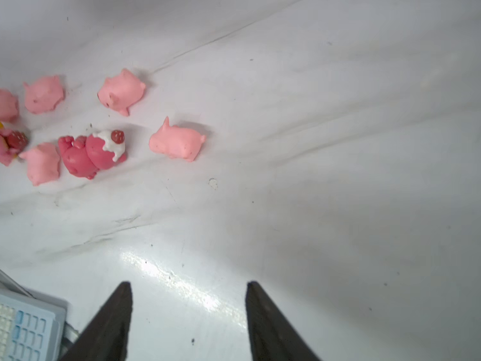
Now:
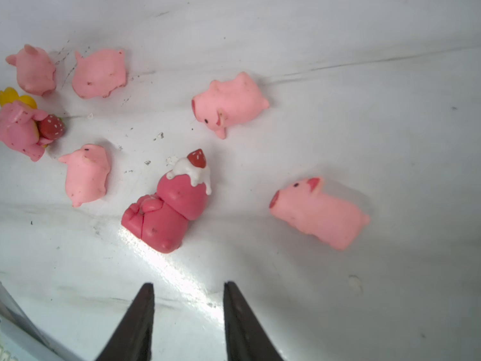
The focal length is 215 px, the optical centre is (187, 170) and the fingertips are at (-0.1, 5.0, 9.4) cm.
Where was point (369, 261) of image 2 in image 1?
[218, 166]
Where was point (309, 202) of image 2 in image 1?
[164, 134]
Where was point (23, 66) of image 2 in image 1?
out of view
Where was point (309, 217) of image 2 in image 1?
[165, 143]
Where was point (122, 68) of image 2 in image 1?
[58, 87]
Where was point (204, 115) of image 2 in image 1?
[105, 101]
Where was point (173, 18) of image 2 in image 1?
[88, 46]
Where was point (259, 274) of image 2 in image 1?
[160, 197]
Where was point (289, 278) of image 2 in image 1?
[177, 193]
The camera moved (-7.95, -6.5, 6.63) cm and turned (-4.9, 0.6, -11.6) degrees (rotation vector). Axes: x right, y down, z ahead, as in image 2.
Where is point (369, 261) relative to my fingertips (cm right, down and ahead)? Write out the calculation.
Same point in image 1: (218, 166)
Lens distortion: small
Corrected for the turn = (218, 166) rotated by (4.9, -0.6, 11.6) degrees = (218, 154)
Disparity in x = 218 − 369 = -151 px
Pixels from centre = 218 − 187 = 31 px
Depth = (focal length × move right − pixels from centre × move ahead) ÷ disparity = (215 × (-7.95) − 31 × 6.63) ÷ (-151) = (-1709.25 − 205.53) ÷ (-151) = -1914.78 ÷ (-151) = 12.7 cm
Right of the camera ≈ 10.8 cm
Down from the camera ≈ 5.0 cm
Offset = (right, down, depth) − fingertips = (10.8, 5.0, 12.7) − (-0.1, 5.0, 9.4) = (10.9, 0.0, 3.3) cm
Is that point where the fingertips would close? no
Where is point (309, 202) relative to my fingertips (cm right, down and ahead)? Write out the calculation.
Same point in image 1: (164, 134)
Lens distortion: small
Corrected for the turn = (164, 134) rotated by (4.9, -0.6, 11.6) degrees = (171, 111)
Disparity in x = 171 − 309 = -138 px
Pixels from centre = 171 − 187 = -16 px
Depth = (focal length × move right − pixels from centre × move ahead) ÷ disparity = (215 × (-7.95) − (-16) × 6.63) ÷ (-138) = (-1709.25 − (-106.08)) ÷ (-138) = -1603.17 ÷ (-138) = 11.6 cm
Right of the camera = (x − centre x) × depth ÷ focal length = (309 − 187) × 11.6 ÷ 215 = 6.6 cm
Down from the camera = (y − centre y) × depth ÷ focal length = (202 − 170) × 11.6 ÷ 215 = 1.7 cm
Offset = (right, down, depth) − fingertips = (6.6, 1.7, 11.6) − (-0.1, 5.0, 9.4) = (6.7, -3.3, 2.2) cm
Is that point where the fingertips would close? no
